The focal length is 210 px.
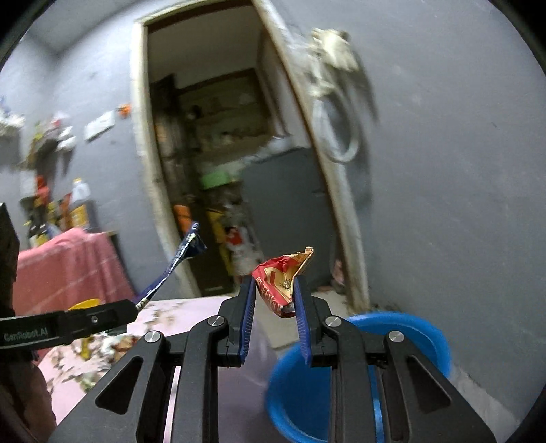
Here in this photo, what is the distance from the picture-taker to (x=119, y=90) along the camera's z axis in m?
0.632

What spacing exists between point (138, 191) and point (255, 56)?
187.8cm

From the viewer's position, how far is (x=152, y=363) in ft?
0.164

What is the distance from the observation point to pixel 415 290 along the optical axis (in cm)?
61.7

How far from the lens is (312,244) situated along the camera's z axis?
47.37 inches

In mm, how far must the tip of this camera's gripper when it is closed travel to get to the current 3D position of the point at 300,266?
21

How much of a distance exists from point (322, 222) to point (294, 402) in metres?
1.024

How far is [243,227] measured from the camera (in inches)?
68.67

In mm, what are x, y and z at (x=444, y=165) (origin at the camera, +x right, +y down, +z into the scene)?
(434, -153, 373)

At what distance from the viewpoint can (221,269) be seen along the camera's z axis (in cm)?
162.0

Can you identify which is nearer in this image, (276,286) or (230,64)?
(276,286)

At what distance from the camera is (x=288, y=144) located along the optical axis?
1.262m

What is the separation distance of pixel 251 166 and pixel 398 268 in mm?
873

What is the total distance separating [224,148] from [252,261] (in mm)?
1132

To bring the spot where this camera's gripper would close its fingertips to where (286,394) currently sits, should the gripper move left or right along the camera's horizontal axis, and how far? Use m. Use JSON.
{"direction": "right", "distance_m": 0.023}

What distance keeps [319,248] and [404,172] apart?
0.742 metres

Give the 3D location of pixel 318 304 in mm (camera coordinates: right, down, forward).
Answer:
(22, 35, 91)

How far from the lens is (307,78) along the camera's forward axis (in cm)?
72.0

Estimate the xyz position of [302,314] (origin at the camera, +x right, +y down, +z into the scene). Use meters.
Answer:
(0.013, 0.037, 0.084)

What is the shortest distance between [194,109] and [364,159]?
6.195 ft

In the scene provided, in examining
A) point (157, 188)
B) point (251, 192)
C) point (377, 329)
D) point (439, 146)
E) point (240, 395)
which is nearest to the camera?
point (240, 395)

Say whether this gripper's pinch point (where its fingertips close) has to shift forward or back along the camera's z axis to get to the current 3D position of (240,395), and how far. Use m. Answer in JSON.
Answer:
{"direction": "forward", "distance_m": 0.065}

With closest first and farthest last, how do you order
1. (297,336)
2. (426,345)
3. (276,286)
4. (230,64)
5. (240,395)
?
(276,286), (240,395), (426,345), (297,336), (230,64)

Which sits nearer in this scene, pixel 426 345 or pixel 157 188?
pixel 426 345

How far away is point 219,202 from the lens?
1835mm

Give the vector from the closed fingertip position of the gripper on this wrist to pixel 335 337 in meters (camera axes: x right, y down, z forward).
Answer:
(0.023, 0.005, -0.060)

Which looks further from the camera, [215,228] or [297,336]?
[215,228]
